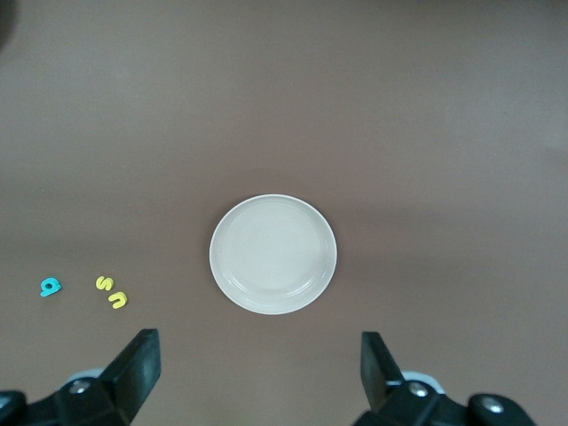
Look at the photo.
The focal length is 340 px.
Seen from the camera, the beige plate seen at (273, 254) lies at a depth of 55.7 centimeters.
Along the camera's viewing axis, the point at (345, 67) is 50.0 centimeters out.
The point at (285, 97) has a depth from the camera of 50.7 centimeters.
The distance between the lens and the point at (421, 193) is 54.6 centimeters.
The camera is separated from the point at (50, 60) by 48.7 centimeters.
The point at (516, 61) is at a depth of 50.6 centimeters.
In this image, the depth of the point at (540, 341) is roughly 60.9 centimeters.
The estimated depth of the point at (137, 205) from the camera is 53.6 centimeters.
